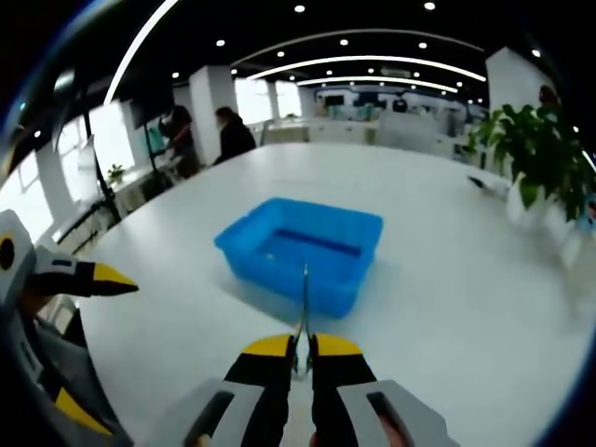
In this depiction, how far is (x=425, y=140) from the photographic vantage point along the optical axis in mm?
1166

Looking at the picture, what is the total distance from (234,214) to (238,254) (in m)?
0.199

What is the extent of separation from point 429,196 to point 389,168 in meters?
0.214

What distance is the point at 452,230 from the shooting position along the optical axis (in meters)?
0.268

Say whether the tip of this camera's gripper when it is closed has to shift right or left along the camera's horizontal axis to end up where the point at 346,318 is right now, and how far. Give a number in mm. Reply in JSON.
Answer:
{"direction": "right", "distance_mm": 41}

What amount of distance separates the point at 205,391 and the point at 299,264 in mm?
204

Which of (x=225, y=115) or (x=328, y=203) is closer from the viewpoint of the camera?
(x=328, y=203)

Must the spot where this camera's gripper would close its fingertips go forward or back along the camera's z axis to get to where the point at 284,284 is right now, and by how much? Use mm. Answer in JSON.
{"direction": "forward", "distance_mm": 66}

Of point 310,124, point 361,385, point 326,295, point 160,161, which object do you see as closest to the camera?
point 361,385

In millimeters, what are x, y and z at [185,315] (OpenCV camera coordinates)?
(-135, 93, 190)

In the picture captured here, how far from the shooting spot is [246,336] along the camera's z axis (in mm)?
170

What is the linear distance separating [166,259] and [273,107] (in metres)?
5.457

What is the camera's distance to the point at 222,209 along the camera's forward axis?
0.412 meters

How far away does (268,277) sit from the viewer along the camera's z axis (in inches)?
7.89

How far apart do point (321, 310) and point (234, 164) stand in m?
0.769

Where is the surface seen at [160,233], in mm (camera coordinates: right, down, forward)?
(-313, -6, 362)

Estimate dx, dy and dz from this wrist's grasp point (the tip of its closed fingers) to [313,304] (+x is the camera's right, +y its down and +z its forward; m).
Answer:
(0.008, 0.004, 0.058)

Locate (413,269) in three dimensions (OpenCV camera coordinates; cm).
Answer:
(14.1, 4.2, 21.7)

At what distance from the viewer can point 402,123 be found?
115.9cm

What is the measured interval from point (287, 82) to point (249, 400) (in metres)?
6.050

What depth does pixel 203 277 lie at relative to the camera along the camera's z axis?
0.794 ft

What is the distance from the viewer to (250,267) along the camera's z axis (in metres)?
0.209

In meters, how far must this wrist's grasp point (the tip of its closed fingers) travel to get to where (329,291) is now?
0.042

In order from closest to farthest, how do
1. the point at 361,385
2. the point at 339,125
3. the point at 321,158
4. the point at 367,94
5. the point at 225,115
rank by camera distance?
the point at 361,385 → the point at 321,158 → the point at 225,115 → the point at 339,125 → the point at 367,94

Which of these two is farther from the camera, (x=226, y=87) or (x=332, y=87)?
(x=332, y=87)

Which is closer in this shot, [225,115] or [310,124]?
[225,115]

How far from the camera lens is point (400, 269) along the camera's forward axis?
8.67 inches
